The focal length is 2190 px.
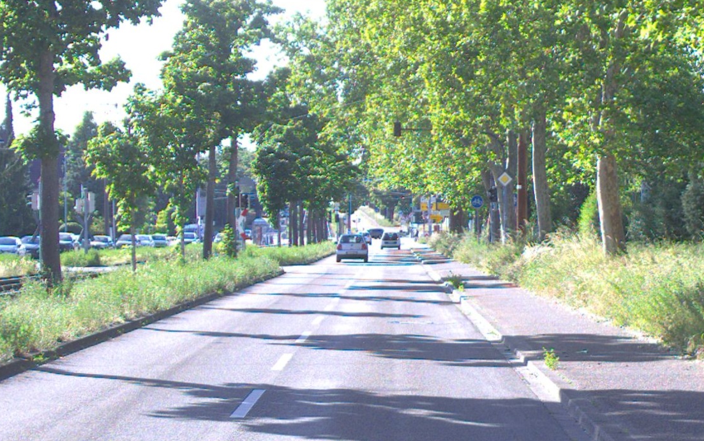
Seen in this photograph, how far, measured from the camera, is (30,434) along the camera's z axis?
53.0 feet

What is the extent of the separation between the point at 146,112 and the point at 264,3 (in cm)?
2056

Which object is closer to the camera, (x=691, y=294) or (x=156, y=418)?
(x=156, y=418)

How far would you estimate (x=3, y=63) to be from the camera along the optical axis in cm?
3536

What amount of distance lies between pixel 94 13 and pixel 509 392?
650 inches

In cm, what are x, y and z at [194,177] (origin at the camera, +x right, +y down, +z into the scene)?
(-403, -108, 5638)

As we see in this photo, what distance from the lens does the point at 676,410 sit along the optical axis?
16935 millimetres

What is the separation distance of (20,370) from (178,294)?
15935 mm

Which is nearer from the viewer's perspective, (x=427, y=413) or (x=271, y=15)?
(x=427, y=413)

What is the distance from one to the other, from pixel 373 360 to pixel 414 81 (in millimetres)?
55789

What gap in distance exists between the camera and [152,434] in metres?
16.2

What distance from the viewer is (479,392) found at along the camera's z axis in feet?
66.0

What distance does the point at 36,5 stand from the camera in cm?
3464

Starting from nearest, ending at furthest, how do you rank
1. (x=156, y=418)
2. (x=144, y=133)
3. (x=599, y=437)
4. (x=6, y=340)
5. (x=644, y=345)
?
(x=599, y=437)
(x=156, y=418)
(x=6, y=340)
(x=644, y=345)
(x=144, y=133)

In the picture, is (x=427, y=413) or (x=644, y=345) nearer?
(x=427, y=413)

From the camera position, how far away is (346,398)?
1936 cm

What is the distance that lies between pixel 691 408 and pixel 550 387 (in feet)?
12.0

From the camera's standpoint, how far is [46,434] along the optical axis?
52.8ft

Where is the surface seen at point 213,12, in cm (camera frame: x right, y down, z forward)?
(-417, -622, 6639)

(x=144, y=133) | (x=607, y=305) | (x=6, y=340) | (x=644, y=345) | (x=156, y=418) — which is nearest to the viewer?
(x=156, y=418)

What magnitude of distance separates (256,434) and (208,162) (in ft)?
132

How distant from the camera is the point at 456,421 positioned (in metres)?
17.3

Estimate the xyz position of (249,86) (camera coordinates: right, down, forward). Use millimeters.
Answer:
(-2992, -3893, 64495)
